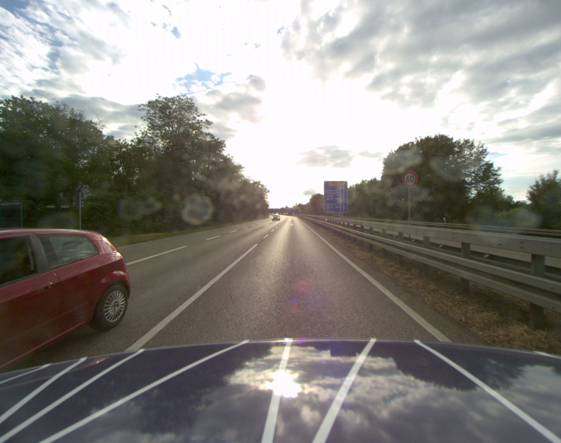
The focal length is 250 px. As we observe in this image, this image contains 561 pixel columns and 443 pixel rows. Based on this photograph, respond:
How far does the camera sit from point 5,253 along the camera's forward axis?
256 cm

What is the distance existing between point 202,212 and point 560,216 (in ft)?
147

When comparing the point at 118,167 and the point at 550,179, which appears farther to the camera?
the point at 118,167

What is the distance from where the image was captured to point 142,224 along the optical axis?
2277 cm

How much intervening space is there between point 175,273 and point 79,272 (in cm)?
428

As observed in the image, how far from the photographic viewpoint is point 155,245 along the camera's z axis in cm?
1471

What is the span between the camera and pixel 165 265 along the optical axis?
8.70m

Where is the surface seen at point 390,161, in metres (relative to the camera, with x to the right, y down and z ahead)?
(16.70, -9.03, 36.36)

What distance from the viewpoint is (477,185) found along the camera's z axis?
1020 inches

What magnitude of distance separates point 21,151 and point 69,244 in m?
32.4

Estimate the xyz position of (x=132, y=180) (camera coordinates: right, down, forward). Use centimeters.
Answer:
(-3279, -914, 5629)

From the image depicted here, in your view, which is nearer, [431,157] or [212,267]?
[212,267]

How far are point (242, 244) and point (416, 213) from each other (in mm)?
29175

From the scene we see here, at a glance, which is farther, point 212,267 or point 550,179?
point 550,179

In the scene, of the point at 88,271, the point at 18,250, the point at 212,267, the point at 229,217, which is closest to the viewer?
the point at 18,250

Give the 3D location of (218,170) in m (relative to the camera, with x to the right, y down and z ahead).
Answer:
(-9.76, -8.05, 39.33)

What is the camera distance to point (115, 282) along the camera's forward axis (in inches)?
146

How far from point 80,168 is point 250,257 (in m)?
39.2

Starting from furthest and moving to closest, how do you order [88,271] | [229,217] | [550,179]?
1. [229,217]
2. [550,179]
3. [88,271]

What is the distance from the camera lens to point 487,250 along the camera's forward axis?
353 centimetres

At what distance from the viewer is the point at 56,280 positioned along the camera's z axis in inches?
110

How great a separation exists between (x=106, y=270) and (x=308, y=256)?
6.79 meters

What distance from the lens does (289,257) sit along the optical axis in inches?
364
